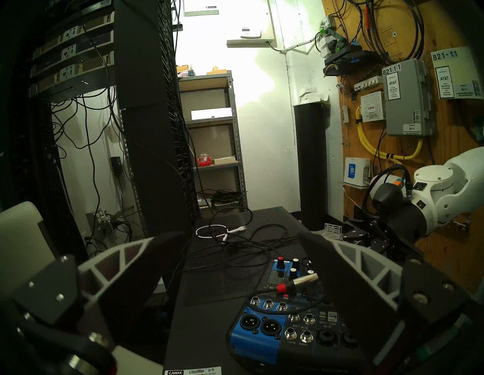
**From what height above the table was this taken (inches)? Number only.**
9.7

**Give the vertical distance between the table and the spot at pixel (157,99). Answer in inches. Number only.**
15.8

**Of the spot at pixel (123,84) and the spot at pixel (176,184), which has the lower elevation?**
spot at pixel (176,184)

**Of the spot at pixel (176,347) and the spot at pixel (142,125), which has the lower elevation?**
spot at pixel (176,347)

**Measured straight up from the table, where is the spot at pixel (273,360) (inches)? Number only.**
1.5

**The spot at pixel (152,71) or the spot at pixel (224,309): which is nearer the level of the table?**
spot at pixel (224,309)

